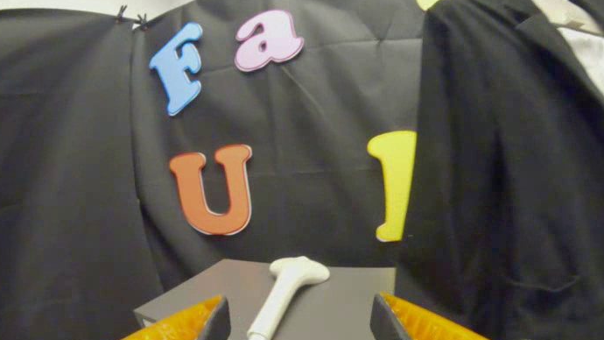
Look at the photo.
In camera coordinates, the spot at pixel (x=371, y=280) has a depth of 0.45 metres.
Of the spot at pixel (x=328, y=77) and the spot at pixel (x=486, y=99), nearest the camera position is the spot at pixel (x=486, y=99).
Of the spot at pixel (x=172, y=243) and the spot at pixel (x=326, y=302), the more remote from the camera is the spot at pixel (x=172, y=243).
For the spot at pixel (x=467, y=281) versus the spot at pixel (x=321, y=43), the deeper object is the spot at pixel (x=321, y=43).
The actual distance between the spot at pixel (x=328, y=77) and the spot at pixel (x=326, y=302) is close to 0.63 metres.
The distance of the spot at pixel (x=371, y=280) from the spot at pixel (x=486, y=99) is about 0.38 metres.
